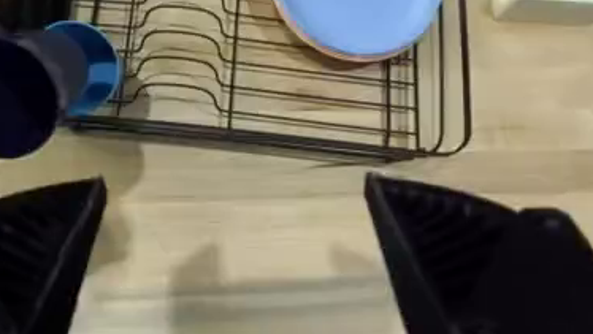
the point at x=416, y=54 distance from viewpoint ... 64.0 centimeters.
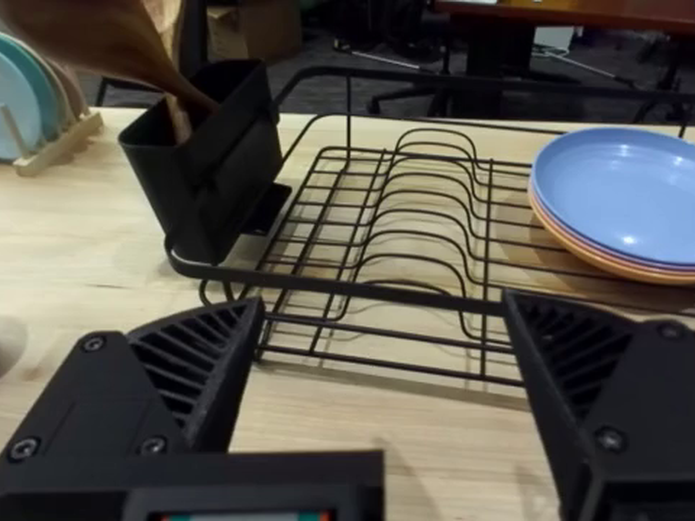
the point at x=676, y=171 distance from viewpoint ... 43.7 centimeters.
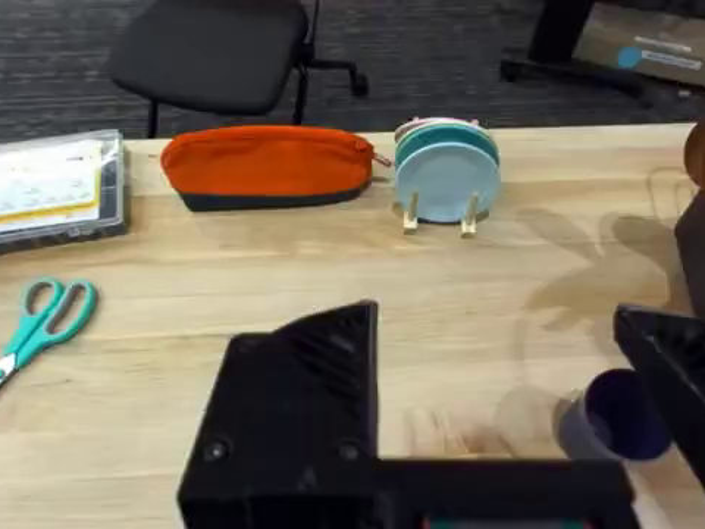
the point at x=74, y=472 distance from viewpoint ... 51.8 centimeters.
